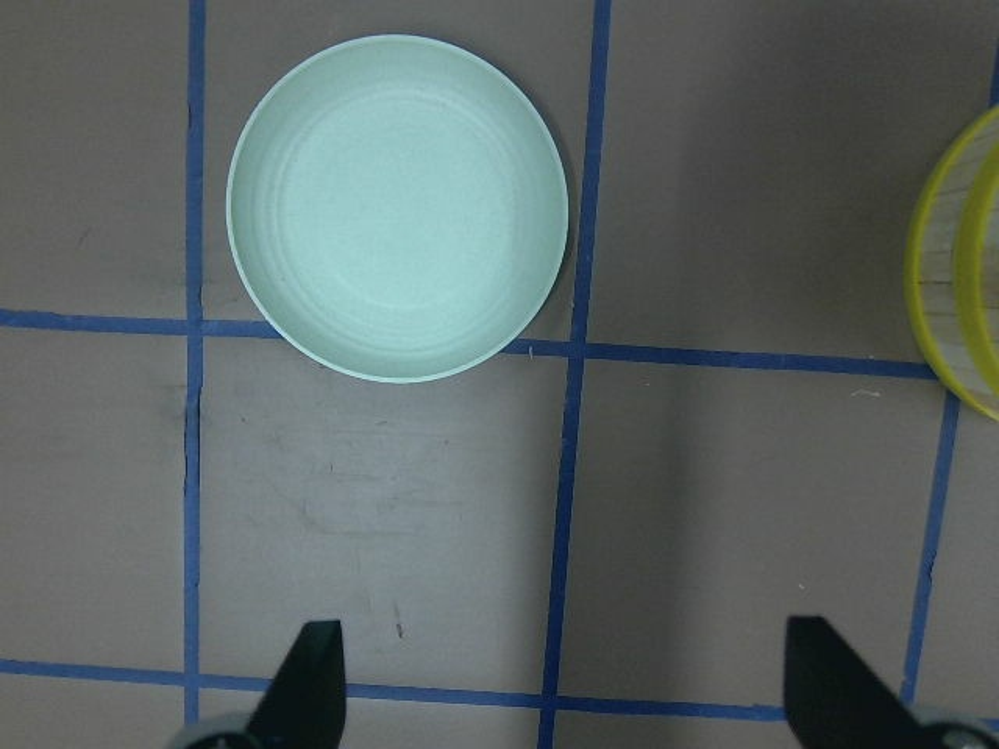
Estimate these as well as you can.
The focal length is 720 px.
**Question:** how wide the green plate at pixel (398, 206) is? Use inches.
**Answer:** 7.9 in

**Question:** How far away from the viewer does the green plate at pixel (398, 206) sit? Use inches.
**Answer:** 17.5 in

